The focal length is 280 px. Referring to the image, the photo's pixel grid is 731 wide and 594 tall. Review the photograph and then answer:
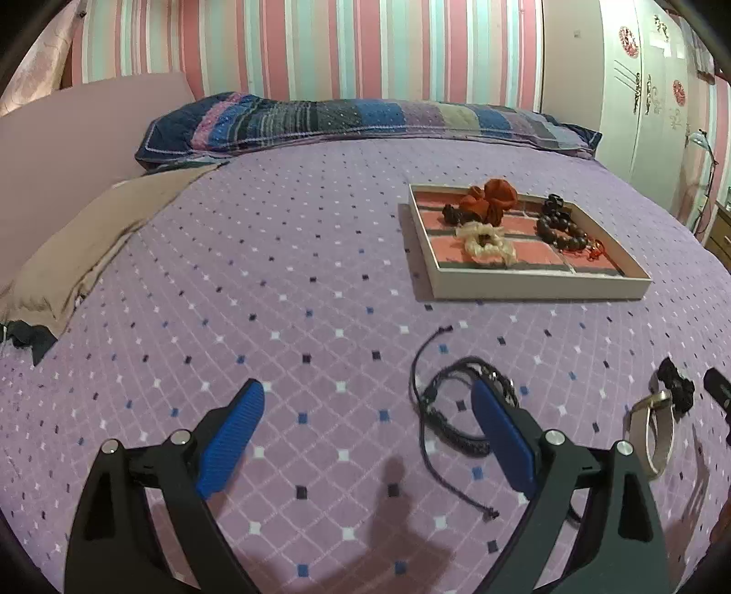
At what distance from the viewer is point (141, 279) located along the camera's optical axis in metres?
0.308

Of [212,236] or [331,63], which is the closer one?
[212,236]

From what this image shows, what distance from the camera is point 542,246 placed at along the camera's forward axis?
1.121 feet

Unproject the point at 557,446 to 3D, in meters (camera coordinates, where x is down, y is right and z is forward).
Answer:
(0.043, 0.056, 0.060)

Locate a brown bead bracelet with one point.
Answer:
(559, 230)

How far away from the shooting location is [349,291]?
273mm

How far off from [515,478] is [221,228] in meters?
0.464

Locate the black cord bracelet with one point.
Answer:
[450,402]

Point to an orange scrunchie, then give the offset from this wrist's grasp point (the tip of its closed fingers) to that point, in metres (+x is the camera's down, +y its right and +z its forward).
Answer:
[489, 201], offset (-0.177, 0.179, 0.232)

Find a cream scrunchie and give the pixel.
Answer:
(486, 242)

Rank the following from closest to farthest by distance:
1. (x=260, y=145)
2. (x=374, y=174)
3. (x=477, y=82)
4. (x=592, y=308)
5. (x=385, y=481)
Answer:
1. (x=385, y=481)
2. (x=592, y=308)
3. (x=374, y=174)
4. (x=260, y=145)
5. (x=477, y=82)

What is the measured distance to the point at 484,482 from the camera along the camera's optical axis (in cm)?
13.5

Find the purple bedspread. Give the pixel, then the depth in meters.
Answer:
[283,283], 0.284 meters

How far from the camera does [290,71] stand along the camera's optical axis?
1173 millimetres

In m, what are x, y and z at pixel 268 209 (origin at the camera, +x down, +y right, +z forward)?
(-0.153, -0.164, 0.442)

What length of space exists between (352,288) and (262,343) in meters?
0.103

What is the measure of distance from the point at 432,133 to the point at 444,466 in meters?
1.097

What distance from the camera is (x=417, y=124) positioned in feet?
3.003

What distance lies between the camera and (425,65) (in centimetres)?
120.5

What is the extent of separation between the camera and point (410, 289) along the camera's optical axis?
0.904ft

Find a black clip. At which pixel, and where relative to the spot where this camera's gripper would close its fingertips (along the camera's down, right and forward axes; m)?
(555, 203), offset (-0.199, 0.325, 0.251)

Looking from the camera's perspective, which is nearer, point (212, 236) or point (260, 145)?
point (212, 236)

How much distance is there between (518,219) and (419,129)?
72.8cm
